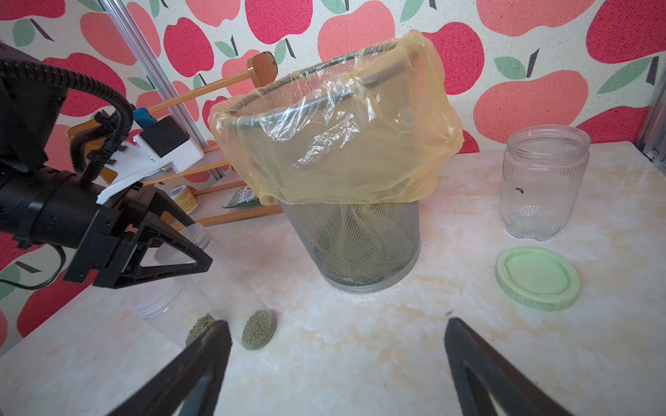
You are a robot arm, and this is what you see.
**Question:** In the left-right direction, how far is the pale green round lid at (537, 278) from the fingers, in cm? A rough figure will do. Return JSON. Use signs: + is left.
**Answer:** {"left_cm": -24}

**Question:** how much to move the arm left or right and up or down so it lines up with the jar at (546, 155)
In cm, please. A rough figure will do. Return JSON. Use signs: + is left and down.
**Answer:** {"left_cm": -24, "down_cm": -1}

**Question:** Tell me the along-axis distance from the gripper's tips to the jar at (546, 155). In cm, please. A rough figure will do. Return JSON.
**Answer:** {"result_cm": 20}

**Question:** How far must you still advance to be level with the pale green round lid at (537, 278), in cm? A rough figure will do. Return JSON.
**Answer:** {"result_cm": 15}

